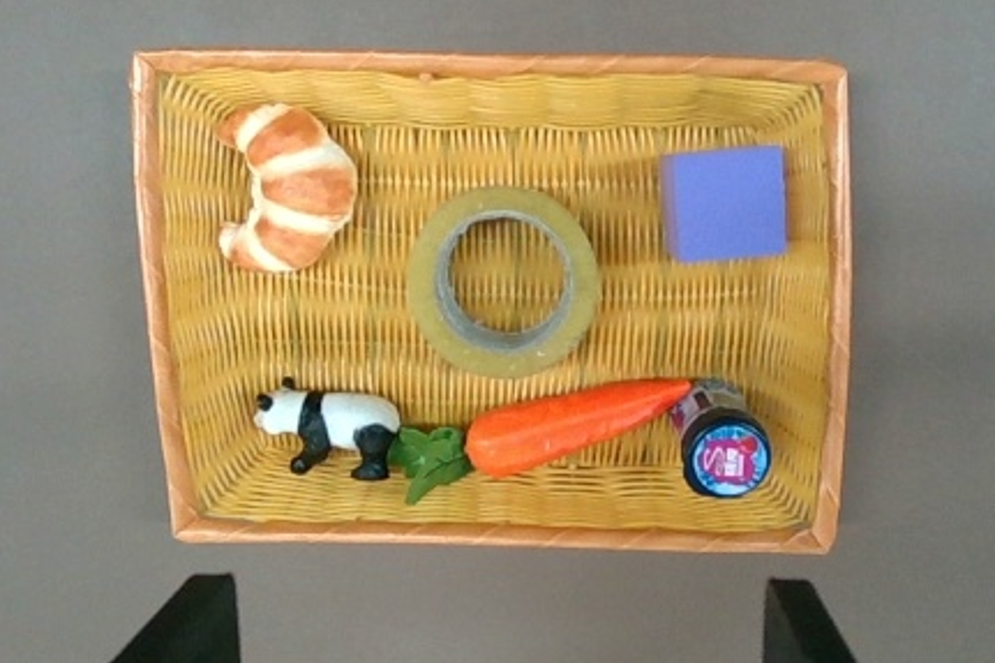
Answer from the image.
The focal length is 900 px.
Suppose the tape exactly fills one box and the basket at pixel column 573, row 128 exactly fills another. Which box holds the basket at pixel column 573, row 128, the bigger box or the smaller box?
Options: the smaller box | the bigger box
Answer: the bigger box
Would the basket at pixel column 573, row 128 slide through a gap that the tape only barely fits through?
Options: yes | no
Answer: no
